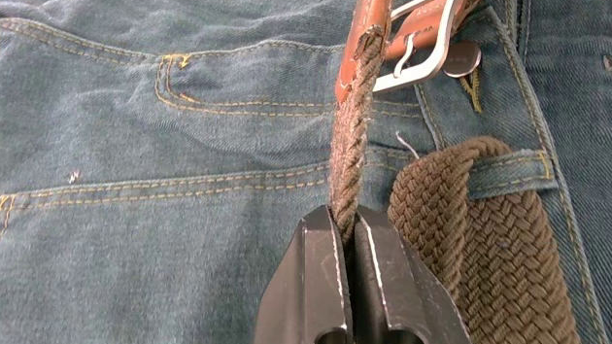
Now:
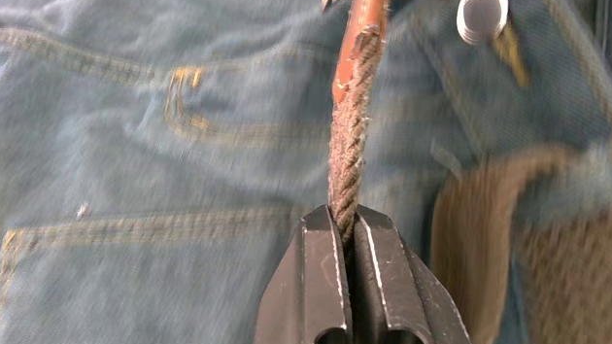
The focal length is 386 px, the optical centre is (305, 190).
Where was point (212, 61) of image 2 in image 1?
[199, 48]
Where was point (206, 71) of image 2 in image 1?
[194, 56]
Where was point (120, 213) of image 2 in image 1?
[110, 178]
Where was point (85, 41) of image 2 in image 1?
[81, 30]
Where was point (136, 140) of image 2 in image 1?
[126, 113]
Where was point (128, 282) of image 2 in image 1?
[115, 236]
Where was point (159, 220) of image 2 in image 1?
[146, 183]
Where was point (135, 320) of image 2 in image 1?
[120, 268]
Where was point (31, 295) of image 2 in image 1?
[22, 251]
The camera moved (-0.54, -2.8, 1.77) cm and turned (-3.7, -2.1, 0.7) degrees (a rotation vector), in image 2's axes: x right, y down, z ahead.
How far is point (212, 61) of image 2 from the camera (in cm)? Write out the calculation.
Same point in image 1: (199, 48)
Lens distortion: small
Corrected for the turn = (199, 48) rotated by (3.7, 2.1, -0.7) degrees = (210, 22)
Shift in y = 22 - 61 = -39 px
Pixels from centre = 22 - 190 = -168 px
Depth = (focal length × move down - pixels from centre × move ahead) / shift = (386 × (-2.8) - (-168) × 1.77) / (-39) = (-1080.8 - (-297.36)) / (-39) = -783.44 / (-39) = 20.1 cm
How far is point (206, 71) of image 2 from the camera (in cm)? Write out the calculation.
Same point in image 1: (194, 56)
Lens distortion: small
Corrected for the turn = (194, 56) rotated by (3.7, 2.1, -0.7) degrees = (205, 30)
Shift in y = 30 - 71 = -41 px
Pixels from centre = 30 - 190 = -160 px
Depth = (focal length × move down - pixels from centre × move ahead) / shift = (386 × (-2.8) - (-160) × 1.77) / (-41) = (-1080.8 - (-283.2)) / (-41) = -797.6 / (-41) = 19.5 cm
